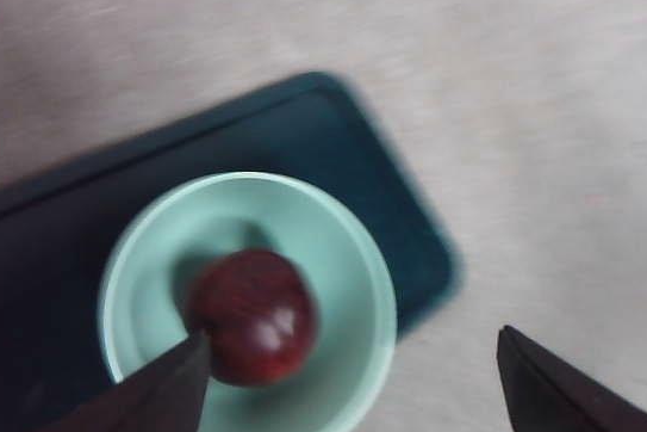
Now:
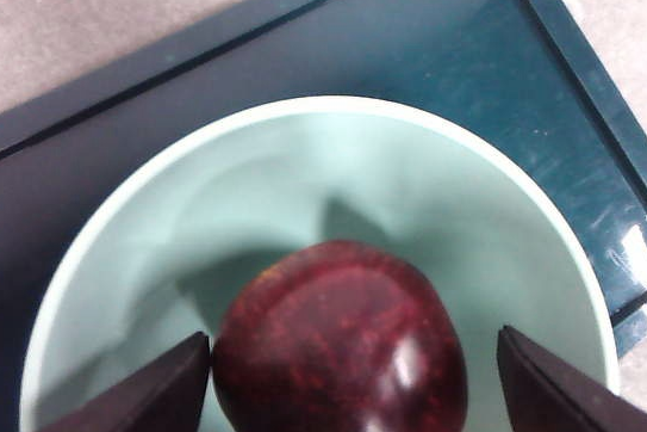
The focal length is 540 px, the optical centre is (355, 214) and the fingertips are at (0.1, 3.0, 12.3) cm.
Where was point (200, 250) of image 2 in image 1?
[174, 254]
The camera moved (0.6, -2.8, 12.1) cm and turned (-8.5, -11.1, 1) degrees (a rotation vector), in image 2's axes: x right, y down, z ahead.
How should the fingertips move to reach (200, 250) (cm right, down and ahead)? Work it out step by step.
Same point in image 1: (174, 254)
Lens distortion: small
Without the rotation = (174, 254) rotated by (8.5, 11.1, -1) degrees = (285, 176)
Shift in x = 285 - 200 = 85 px
Pixels from centre = 285 - 355 = -70 px
Depth = (focal length * move right - pixels from centre * move ahead) / shift = (540 * 0.6 - (-70) * 12.1) / 85 = (324 - (-847)) / 85 = 1171 / 85 = 13.8 cm
Right of the camera = (x - centre x) * depth / focal length = (200 - 355) * 13.8 / 540 = -4.0 cm
Down from the camera = (y - centre y) * depth / focal length = (250 - 214) * 13.8 / 540 = 0.9 cm
From the fingertips = (right, down, depth) - fingertips = (-4.0, 0.9, 13.8) - (0.1, 3.0, 12.3) = (-4.1, -2.1, 1.5) cm
Between the fingers? no
